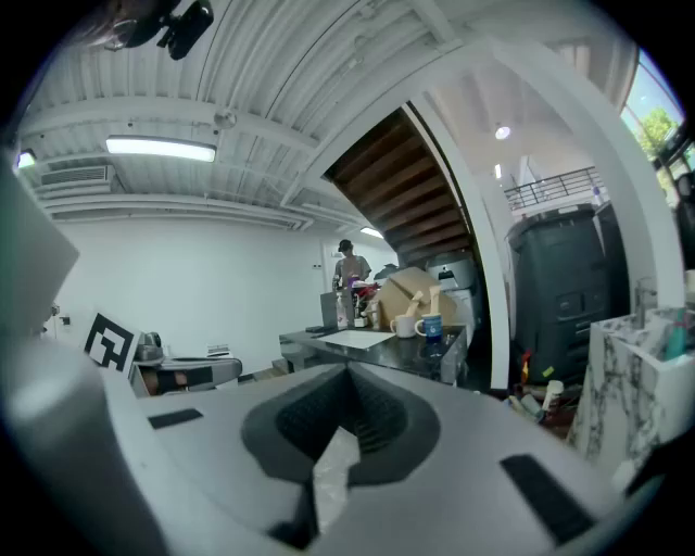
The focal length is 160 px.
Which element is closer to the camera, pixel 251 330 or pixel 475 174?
pixel 475 174

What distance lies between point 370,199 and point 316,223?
1465 millimetres

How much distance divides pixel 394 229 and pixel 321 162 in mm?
1541

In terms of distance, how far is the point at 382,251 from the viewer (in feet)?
15.40

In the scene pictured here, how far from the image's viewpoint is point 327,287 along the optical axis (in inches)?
132.20

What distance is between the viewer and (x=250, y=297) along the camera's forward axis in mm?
2365

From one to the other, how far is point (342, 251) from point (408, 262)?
140.5 cm

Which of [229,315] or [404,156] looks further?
[229,315]

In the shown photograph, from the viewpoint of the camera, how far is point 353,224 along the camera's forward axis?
333.0cm

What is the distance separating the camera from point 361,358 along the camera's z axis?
47.9 cm

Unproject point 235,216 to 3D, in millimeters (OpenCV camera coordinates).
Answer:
(-1836, -1020, 2225)

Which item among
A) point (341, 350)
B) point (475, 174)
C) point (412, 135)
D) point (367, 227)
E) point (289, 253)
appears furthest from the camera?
point (367, 227)

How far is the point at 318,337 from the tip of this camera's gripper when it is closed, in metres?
0.90

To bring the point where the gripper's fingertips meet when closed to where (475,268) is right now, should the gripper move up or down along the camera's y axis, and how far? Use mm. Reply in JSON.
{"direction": "up", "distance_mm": 175}

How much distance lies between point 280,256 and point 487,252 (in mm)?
2884

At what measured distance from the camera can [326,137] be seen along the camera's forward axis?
1.38 meters

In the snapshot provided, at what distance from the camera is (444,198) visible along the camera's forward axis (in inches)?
72.41

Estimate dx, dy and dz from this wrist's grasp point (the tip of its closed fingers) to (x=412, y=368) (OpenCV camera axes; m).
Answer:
(0.160, 0.164, 0.250)

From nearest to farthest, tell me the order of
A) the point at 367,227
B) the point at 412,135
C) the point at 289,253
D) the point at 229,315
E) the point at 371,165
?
1. the point at 412,135
2. the point at 371,165
3. the point at 229,315
4. the point at 289,253
5. the point at 367,227

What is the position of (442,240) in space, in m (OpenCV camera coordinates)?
(1.503, -0.637, 2.397)

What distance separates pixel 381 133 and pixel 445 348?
2091mm

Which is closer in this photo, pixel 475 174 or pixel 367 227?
pixel 475 174

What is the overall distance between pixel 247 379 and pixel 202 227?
8.063 feet

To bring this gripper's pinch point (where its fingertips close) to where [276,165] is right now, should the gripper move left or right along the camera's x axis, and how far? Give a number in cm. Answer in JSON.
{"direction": "left", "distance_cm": 97.5}

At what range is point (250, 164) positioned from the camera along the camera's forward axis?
1684 mm

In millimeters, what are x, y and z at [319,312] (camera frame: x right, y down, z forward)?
(-578, 633, 3139)

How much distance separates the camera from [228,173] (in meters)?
1.71
